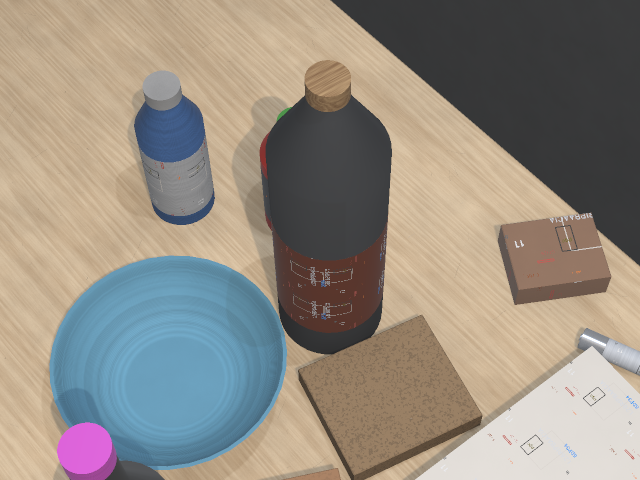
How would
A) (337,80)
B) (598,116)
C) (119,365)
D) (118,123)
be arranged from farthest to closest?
(598,116) → (118,123) → (119,365) → (337,80)

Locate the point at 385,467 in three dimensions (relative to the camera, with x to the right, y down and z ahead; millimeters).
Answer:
(52, 179, 987)

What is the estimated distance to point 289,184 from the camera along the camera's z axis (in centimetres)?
85.0

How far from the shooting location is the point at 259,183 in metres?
1.136

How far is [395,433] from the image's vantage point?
0.985 metres

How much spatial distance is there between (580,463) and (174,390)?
0.329m

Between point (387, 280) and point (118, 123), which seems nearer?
point (387, 280)

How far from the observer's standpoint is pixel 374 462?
38.30 inches

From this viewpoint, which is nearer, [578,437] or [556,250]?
[578,437]

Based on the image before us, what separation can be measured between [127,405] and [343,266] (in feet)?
0.754

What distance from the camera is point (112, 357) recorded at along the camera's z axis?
3.404 ft

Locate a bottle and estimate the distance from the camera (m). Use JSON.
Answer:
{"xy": [174, 151], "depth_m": 1.019}

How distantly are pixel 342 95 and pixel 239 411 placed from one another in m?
0.319

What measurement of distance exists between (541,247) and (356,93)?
0.245 m

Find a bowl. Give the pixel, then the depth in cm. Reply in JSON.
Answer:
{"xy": [170, 360], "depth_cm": 104.0}

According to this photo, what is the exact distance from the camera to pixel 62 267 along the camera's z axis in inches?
43.02

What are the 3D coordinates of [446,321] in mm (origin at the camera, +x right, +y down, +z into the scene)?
(107, 69, 1060)

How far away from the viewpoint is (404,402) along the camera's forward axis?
999 mm

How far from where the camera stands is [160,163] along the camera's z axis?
1.034 metres
